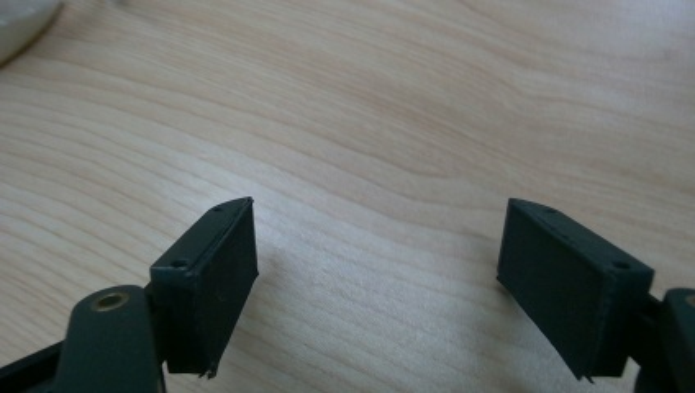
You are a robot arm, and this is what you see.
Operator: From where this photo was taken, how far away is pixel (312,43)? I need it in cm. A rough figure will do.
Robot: Looking through the camera, pixel (312,43) is about 16 cm away.
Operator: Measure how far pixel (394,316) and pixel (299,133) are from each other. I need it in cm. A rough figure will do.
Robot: Pixel (394,316) and pixel (299,133) are 7 cm apart.
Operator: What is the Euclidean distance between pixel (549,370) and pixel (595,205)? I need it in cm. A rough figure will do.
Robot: Going straight from pixel (549,370) to pixel (595,205) covers 6 cm.
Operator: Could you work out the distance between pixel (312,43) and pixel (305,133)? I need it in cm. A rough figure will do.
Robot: The real-world distance between pixel (312,43) and pixel (305,133) is approximately 5 cm.
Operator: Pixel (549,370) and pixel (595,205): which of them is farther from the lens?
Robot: Seen from the camera, of pixel (549,370) and pixel (595,205) the further one is pixel (595,205).
